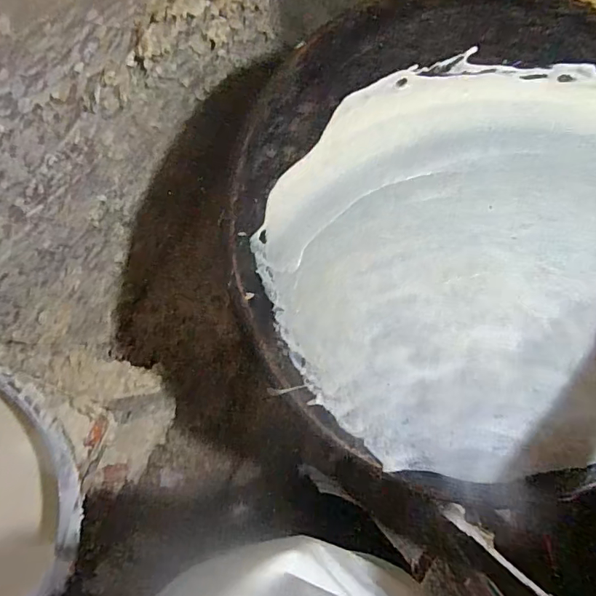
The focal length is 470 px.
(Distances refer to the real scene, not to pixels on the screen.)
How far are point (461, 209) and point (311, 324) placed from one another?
22.2 cm

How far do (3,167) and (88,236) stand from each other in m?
0.250

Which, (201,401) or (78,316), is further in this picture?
(201,401)

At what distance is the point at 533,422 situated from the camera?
1.708 ft

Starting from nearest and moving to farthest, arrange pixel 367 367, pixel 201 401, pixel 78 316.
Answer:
pixel 367 367 → pixel 78 316 → pixel 201 401

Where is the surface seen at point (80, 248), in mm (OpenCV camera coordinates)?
(-372, -87, 837)

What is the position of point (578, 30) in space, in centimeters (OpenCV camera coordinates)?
(35.8, -34.1, 56.9)

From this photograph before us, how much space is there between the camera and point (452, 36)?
559 mm

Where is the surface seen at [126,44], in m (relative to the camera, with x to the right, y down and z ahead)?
(-0.225, -0.337, 0.632)

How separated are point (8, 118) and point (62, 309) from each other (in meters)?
0.426

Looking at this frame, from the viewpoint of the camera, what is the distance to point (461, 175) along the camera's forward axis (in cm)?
54.0

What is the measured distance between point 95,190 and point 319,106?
1.359 feet

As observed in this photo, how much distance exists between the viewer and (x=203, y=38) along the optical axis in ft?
2.527

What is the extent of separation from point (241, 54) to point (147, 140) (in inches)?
11.38

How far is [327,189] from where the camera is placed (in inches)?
21.44

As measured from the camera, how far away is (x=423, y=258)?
0.536 m

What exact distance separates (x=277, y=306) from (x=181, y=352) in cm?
75.6

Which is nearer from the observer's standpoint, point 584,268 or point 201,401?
point 584,268

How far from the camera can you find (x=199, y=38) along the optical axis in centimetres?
76.4

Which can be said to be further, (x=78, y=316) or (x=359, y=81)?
(x=78, y=316)

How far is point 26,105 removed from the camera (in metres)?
0.557

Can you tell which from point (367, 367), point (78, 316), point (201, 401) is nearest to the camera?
point (367, 367)

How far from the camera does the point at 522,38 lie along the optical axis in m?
0.563
